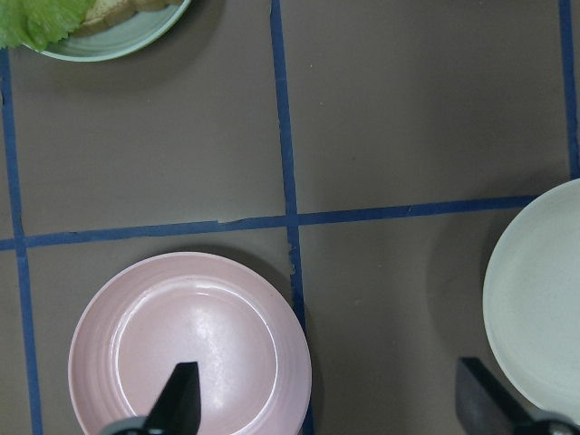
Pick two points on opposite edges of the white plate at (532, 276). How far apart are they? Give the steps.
True span ~ 15.5 cm
Edges: (531, 203), (531, 401)
Span in pixels = 401 - 203 = 198 px
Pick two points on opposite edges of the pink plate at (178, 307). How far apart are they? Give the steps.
True span ~ 19.7 cm
Edges: (72, 343), (305, 343)
Span in pixels = 305 - 72 = 233 px
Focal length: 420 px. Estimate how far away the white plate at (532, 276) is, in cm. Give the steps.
Distance = focal length * true span / span in pixels = 420 * 15.5 / 198 = 32.9 cm
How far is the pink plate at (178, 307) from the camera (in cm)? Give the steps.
Distance = focal length * true span / span in pixels = 420 * 19.7 / 233 = 35.5 cm
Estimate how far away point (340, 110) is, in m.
0.361
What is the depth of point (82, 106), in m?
0.369
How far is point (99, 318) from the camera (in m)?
0.360
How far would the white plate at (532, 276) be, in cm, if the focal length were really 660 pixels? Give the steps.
Distance = focal length * true span / span in pixels = 660 * 15.5 / 198 = 51.7 cm
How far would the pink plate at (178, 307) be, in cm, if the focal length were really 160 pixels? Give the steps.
Distance = focal length * true span / span in pixels = 160 * 19.7 / 233 = 13.5 cm
